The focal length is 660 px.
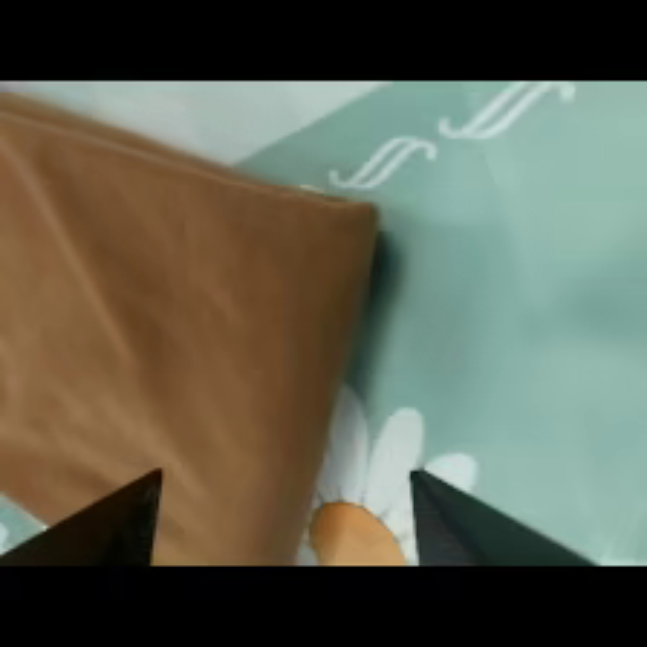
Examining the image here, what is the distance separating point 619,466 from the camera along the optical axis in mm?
169

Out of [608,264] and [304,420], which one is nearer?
[608,264]

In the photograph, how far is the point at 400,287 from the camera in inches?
7.59

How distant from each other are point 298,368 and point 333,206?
0.052m

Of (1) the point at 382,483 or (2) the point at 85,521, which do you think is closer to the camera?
(2) the point at 85,521

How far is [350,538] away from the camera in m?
0.237

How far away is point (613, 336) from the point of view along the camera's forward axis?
16.1 cm

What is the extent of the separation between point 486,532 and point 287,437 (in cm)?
8.6

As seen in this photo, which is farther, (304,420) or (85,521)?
(304,420)

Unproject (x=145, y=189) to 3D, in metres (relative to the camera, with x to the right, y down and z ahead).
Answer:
(-0.047, -0.059, 0.230)

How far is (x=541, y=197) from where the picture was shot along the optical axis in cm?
16.1

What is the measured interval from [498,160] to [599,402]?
6.6cm

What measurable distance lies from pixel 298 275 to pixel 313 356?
0.026 metres

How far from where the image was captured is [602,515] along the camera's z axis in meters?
0.176

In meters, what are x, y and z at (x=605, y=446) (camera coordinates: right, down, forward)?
(0.083, 0.022, 0.170)

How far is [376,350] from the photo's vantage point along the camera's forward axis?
0.204m

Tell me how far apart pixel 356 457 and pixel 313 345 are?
45 millimetres

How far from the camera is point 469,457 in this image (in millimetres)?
195

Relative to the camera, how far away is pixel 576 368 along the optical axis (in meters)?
0.168

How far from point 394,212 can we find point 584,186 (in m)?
0.050

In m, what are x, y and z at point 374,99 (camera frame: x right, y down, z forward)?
(0.025, -0.070, 0.179)
